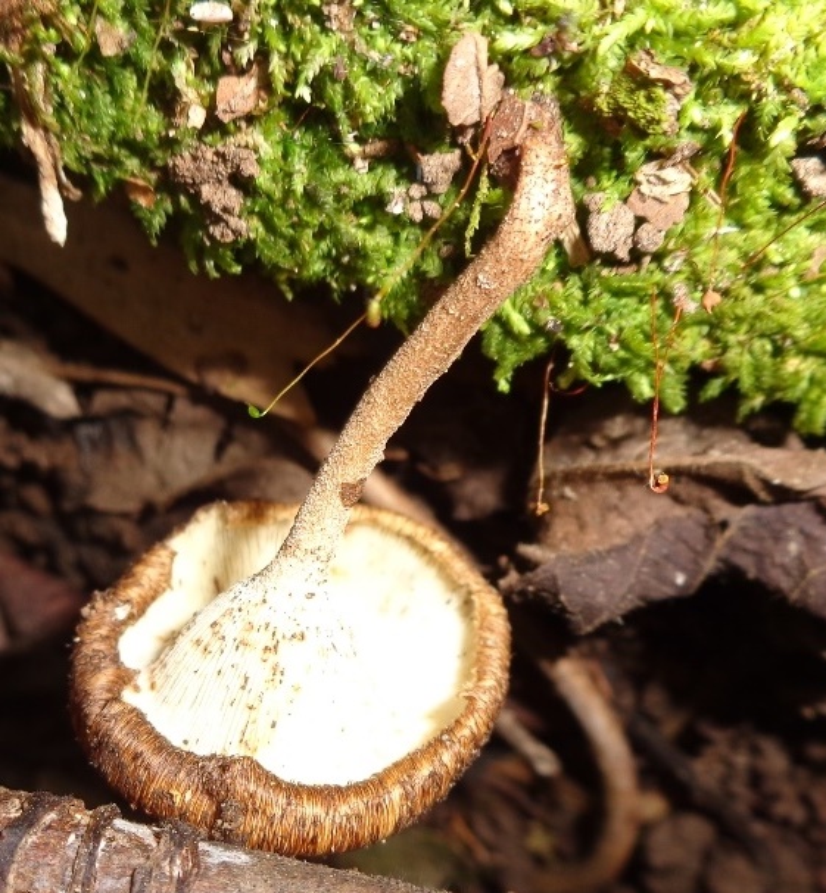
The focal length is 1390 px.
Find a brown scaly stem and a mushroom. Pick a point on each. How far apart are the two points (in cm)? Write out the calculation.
Brown scaly stem: at (438, 336), depth ≈ 9.7 cm
Mushroom: at (308, 618), depth ≈ 10.6 cm
Offset across the image ≈ 2.3 cm
Depth offset = 10.6 − 9.7 = 0.9 cm
Distance = √(offset across the image² + depth offset²) = √(2.3² + 0.9²) = 2.5 cm
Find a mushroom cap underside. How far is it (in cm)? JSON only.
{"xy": [243, 777], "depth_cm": 9.7}
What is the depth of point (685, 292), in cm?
10.3
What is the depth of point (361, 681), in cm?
10.9
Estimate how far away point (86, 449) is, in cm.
14.3
